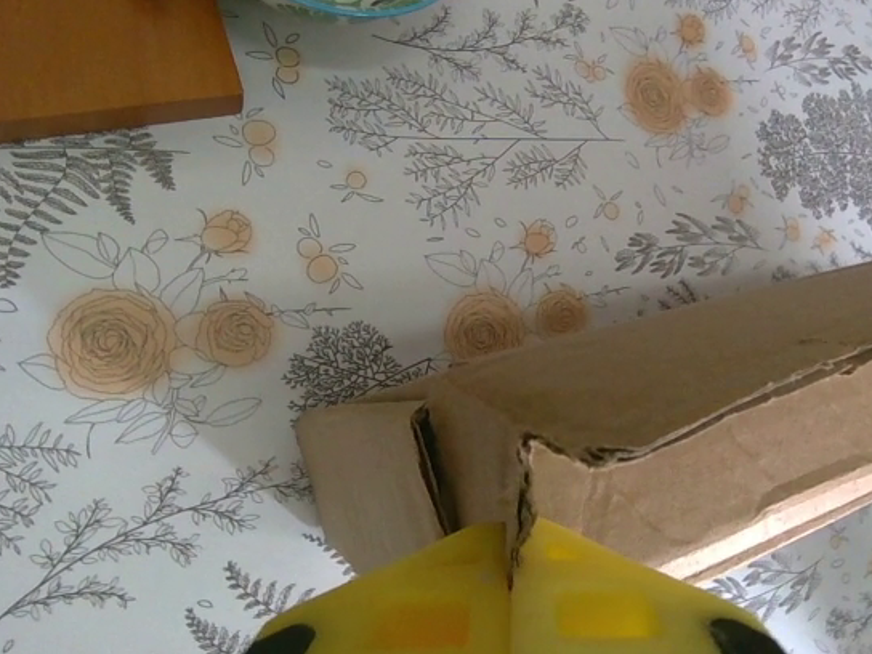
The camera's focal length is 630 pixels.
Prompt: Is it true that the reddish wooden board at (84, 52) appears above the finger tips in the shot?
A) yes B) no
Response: A) yes

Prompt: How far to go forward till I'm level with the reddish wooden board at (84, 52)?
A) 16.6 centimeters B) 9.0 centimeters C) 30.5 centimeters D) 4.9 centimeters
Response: A) 16.6 centimeters

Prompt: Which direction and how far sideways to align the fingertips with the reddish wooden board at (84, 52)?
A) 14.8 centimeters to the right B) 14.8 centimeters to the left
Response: B) 14.8 centimeters to the left

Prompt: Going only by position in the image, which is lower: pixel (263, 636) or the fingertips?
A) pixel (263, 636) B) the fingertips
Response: A) pixel (263, 636)

